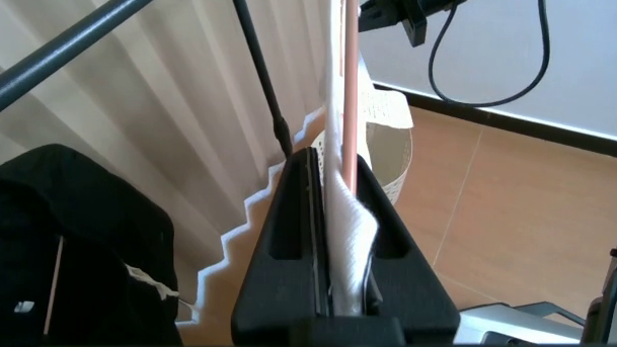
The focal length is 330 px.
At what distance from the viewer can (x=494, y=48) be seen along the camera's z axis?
1.193 metres

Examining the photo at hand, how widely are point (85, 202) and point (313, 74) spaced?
45.42 inches

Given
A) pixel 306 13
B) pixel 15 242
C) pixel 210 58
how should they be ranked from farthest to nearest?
1. pixel 306 13
2. pixel 210 58
3. pixel 15 242

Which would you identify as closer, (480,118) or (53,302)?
(53,302)

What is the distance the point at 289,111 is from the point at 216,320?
0.882 m

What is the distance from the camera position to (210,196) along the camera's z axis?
1.156 metres

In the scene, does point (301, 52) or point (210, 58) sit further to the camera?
point (301, 52)

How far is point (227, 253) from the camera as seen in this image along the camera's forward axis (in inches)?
54.06

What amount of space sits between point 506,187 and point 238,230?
1.093 meters

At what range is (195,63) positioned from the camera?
866 mm

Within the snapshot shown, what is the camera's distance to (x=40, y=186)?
1.291 ft

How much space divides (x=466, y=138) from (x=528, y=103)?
25.7 centimetres

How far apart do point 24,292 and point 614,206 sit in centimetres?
158.3

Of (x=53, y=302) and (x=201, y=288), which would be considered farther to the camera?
(x=201, y=288)

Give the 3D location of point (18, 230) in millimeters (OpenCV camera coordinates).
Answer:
(-341, 67, 375)

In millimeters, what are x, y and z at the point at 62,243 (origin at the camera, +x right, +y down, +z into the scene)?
(-317, 90, 412)

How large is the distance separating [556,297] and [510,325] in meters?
0.287

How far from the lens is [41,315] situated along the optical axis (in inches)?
14.16

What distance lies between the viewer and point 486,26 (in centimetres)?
115.0

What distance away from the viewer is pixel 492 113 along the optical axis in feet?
4.626

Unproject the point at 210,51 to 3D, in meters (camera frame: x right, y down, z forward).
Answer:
(-0.268, -0.334, 0.887)

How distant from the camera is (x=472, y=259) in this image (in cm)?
116.5

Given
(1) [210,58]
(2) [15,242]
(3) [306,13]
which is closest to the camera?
(2) [15,242]
